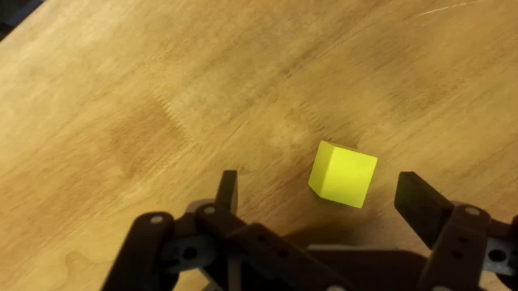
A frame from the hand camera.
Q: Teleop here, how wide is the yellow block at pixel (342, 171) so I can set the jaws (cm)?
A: 3.8 cm
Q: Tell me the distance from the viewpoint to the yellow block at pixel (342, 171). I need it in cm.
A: 18.5 cm
